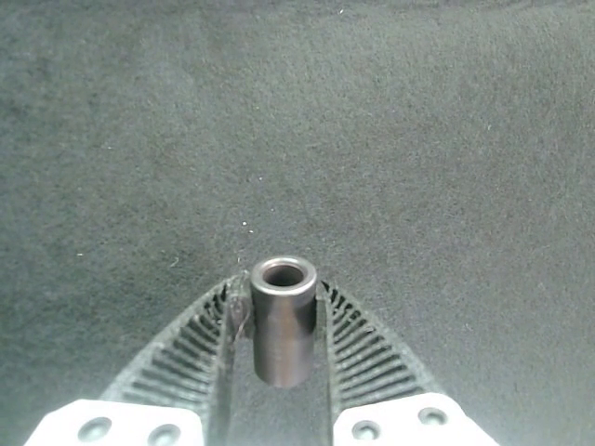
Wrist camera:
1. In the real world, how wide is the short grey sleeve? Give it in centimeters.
1.8 cm
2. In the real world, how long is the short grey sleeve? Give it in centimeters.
4.1 cm
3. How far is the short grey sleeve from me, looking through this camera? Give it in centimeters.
11.9 cm
